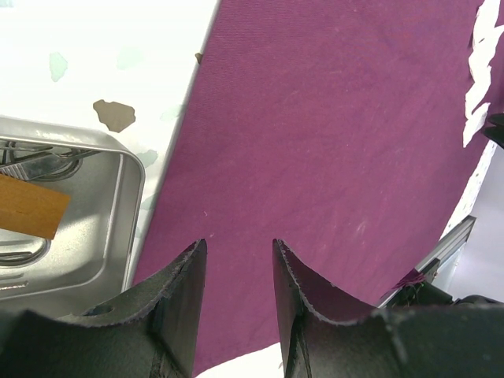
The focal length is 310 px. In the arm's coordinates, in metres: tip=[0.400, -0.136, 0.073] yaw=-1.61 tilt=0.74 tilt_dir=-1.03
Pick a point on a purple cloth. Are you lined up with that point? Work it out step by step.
Purple cloth: pixel (319, 143)
Where the gripper would land if lowered vertically: (184, 196)
Gap right in the image ≈ 0.121 m
Gap up in the image ≈ 0.011 m
Image right, in the arm's axes = (cos(yaw), sin(yaw)) = (cos(-1.61), sin(-1.61)) = (-0.039, -0.999)
Image up, in the arm's axes = (-sin(yaw), cos(yaw)) = (0.999, -0.039)
Move = gap right × image right + gap up × image up = 0.121 × (-0.039, -0.999) + 0.011 × (0.999, -0.039) = (0.006, -0.121) m
Goal = tip + move = (0.400, -0.136) + (0.006, -0.121) = (0.406, -0.257) m
Distance to move = √(0.006² + (-0.121)²) = 0.121 m
Lined up (within 0.02 m)? 0.121 ≥ 0.02, so no
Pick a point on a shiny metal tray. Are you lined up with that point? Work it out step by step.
Shiny metal tray: pixel (79, 269)
Where the gripper would land if lowered vertically: (184, 196)
Gap right in the image ≈ -0.065 m
Gap up in the image ≈ -0.026 m
Image right, in the arm's axes = (cos(yaw), sin(yaw)) = (cos(-1.61), sin(-1.61)) = (-0.039, -0.999)
Image up, in the arm's axes = (-sin(yaw), cos(yaw)) = (0.999, -0.039)
Move = gap right × image right + gap up × image up = -0.065 × (-0.039, -0.999) + (-0.026) × (0.999, -0.039) = (-0.023, 0.066) m
Goal = tip + move = (0.400, -0.136) + (-0.023, 0.066) = (0.377, -0.070) m
Distance to move = √((-0.023)² + 0.066²) = 0.070 m
Lined up (within 0.02 m)? 0.070 ≥ 0.02, so no
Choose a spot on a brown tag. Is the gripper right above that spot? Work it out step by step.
Brown tag: pixel (32, 209)
Where the gripper would land if lowered vertically: (184, 196)
Gap right in the image ≈ -0.075 m
Gap up in the image ≈ 0.021 m (as if seen from straight overhead; perspective puts the point's pixel below the landing spot)
Image right, in the arm's axes = (cos(yaw), sin(yaw)) = (cos(-1.61), sin(-1.61)) = (-0.039, -0.999)
Image up, in the arm's axes = (-sin(yaw), cos(yaw)) = (0.999, -0.039)
Move = gap right × image right + gap up × image up = -0.075 × (-0.039, -0.999) + 0.021 × (0.999, -0.039) = (0.024, 0.074) m
Goal = tip + move = (0.400, -0.136) + (0.024, 0.074) = (0.424, -0.062) m
Distance to move = √(0.024² + 0.074²) = 0.078 m
Lined up (within 0.02 m)? 0.078 ≥ 0.02, so no
